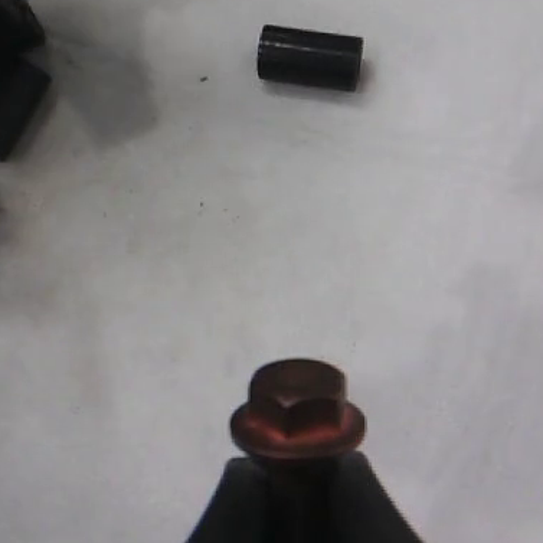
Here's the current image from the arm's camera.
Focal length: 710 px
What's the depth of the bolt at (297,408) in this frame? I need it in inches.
3.6 in
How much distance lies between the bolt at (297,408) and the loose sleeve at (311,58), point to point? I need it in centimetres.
16.1 cm
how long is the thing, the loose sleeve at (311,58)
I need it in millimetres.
33 mm
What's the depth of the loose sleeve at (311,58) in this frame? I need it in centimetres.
22.5 cm
